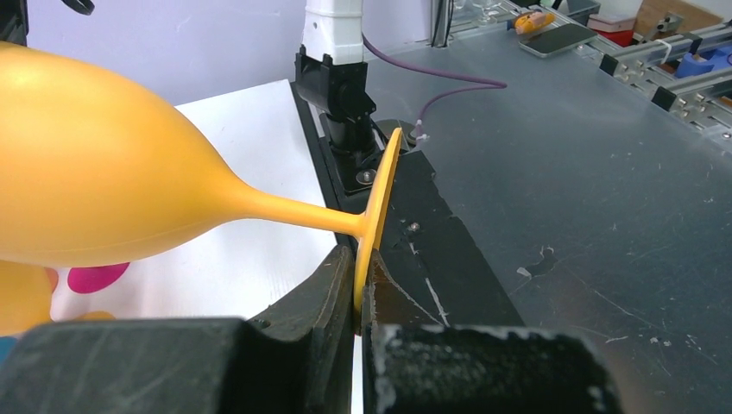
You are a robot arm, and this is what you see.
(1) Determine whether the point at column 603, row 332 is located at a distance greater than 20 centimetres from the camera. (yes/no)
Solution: Yes.
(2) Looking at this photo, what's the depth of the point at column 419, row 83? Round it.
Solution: 67 centimetres.
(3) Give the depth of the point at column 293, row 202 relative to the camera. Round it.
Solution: 14 centimetres.
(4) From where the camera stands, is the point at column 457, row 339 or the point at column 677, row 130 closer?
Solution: The point at column 457, row 339.
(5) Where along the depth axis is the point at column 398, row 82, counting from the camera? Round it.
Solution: 68 centimetres.
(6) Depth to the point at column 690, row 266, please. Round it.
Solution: 39 centimetres.
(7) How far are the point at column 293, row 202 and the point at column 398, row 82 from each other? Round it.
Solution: 59 centimetres.
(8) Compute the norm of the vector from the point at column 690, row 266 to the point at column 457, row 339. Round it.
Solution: 49 centimetres.
